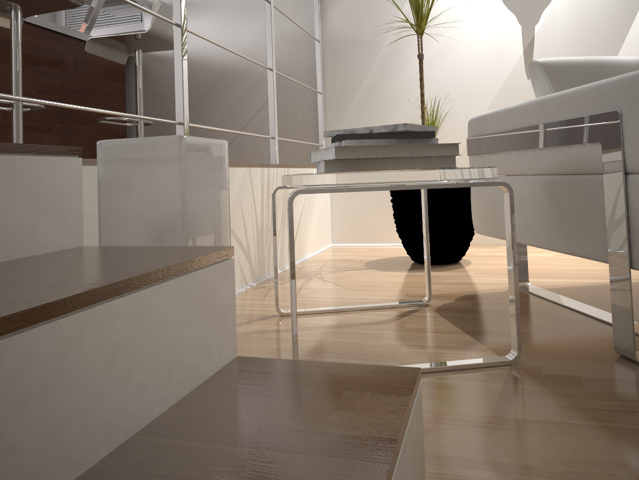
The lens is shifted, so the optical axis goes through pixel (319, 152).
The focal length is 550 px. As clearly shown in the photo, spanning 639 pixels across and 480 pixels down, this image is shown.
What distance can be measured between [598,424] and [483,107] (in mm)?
2186

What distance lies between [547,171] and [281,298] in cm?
92

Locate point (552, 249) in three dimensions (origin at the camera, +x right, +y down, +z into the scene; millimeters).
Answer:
(578, 239, 1356)

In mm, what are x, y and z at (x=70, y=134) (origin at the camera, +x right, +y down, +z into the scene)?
(-1340, -95, 2937)

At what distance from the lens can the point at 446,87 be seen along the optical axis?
2933mm

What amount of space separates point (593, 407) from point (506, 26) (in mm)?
2298

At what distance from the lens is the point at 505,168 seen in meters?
1.58

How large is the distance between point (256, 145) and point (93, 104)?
3.14 ft

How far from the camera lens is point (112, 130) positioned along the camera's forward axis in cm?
328

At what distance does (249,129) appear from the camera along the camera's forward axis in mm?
3255

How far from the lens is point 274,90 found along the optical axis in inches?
93.8

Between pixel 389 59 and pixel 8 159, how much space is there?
2.51m

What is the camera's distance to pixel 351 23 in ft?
10.2

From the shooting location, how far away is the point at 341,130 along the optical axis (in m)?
1.24

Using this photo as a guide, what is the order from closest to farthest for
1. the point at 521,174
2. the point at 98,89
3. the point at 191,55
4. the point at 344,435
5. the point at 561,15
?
1. the point at 344,435
2. the point at 521,174
3. the point at 561,15
4. the point at 98,89
5. the point at 191,55

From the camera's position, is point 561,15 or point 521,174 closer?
point 521,174

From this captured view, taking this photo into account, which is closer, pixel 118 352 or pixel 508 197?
pixel 118 352

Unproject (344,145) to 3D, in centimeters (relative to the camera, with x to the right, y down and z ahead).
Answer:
(5, -2, 118)

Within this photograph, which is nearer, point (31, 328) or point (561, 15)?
point (31, 328)

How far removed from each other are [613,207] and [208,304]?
2.83ft

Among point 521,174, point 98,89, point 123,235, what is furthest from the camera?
point 98,89

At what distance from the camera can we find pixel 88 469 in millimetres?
467

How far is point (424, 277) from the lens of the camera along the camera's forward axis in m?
2.06
